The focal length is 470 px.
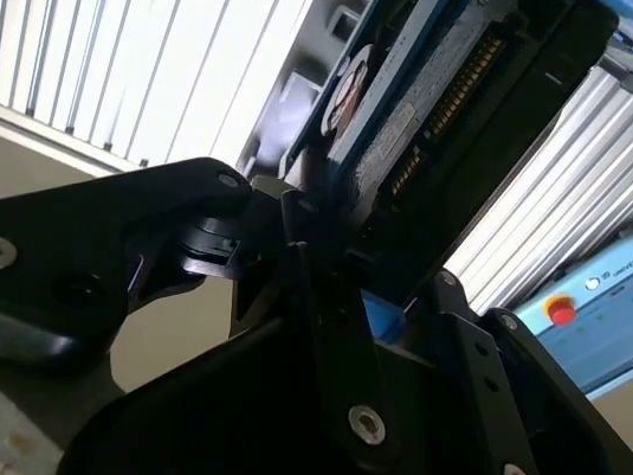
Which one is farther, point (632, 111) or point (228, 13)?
point (632, 111)

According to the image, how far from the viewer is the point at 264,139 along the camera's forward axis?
0.49 m

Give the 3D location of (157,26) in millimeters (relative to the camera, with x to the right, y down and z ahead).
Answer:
(-149, -199, 440)

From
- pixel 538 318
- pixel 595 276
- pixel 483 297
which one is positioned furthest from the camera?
pixel 483 297

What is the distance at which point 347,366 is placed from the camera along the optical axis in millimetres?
73

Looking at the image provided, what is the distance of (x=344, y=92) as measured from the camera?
6.56 inches

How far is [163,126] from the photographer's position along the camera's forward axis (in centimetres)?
49.4

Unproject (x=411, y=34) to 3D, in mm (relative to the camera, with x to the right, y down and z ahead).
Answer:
(25, -54, 121)

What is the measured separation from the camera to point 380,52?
0.15m

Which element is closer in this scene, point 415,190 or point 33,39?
point 415,190

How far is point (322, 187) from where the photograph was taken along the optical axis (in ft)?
0.44

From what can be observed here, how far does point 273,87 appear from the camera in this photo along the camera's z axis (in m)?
0.46

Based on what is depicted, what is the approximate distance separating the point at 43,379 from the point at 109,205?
3.2 cm

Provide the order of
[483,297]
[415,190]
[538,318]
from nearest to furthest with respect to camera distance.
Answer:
[415,190] → [538,318] → [483,297]

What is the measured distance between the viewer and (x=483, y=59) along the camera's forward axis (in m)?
0.09

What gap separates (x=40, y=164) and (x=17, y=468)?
5.211ft

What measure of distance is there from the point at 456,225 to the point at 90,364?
0.248 feet

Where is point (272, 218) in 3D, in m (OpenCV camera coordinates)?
(-0.010, -0.005, 0.110)

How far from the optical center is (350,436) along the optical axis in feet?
0.20

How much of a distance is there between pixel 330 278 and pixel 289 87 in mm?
382

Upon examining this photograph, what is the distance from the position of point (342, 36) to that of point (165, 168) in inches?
13.77

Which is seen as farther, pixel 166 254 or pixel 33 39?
pixel 33 39

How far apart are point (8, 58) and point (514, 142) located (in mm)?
526
